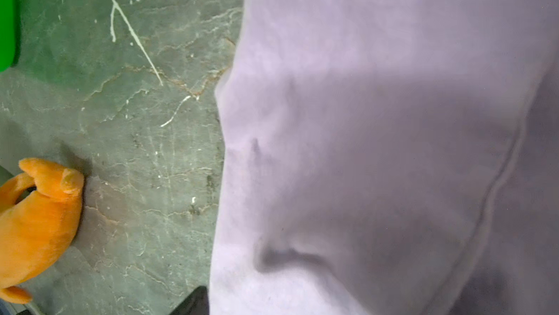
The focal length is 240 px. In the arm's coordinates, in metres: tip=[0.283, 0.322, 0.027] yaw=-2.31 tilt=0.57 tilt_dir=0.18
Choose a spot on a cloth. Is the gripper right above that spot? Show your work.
Cloth: at (399, 52)
Where the gripper would land: (315, 279)
Error right in the picture ≈ 0.030 m
Error up in the picture ≈ 0.087 m
Picture right, in the arm's axes = (cos(yaw), sin(yaw)) = (cos(-2.31), sin(-2.31)) = (-0.674, -0.739)
Picture up, in the arm's axes = (-sin(yaw), cos(yaw)) = (0.739, -0.674)
Move = error right × picture right + error up × picture up = 0.030 × (-0.674, -0.739) + 0.087 × (0.739, -0.674) = (0.044, -0.081) m
Goal = tip + move = (0.283, 0.322) + (0.044, -0.081) = (0.327, 0.241) m
Distance to move = √(0.044² + (-0.081)²) = 0.092 m
Lined up (within 0.02 m)? 0.092 ≥ 0.02, so no
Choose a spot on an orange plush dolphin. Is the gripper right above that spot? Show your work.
Orange plush dolphin: at (29, 230)
Where the gripper would land: (315, 279)
Error right in the picture ≈ -0.231 m
Error up in the picture ≈ -0.011 m (measured in the arm's xy plane; from this camera angle, the point appears above the landing spot)
Picture right, in the arm's axes = (cos(yaw), sin(yaw)) = (cos(-2.31), sin(-2.31)) = (-0.674, -0.739)
Picture up, in the arm's axes = (-sin(yaw), cos(yaw)) = (0.739, -0.674)
Move = error right × picture right + error up × picture up = -0.231 × (-0.674, -0.739) + (-0.011) × (0.739, -0.674) = (0.148, 0.178) m
Goal = tip + move = (0.283, 0.322) + (0.148, 0.178) = (0.431, 0.500) m
Distance to move = √(0.148² + 0.178²) = 0.231 m
Lined up (within 0.02 m)? 0.231 ≥ 0.02, so no
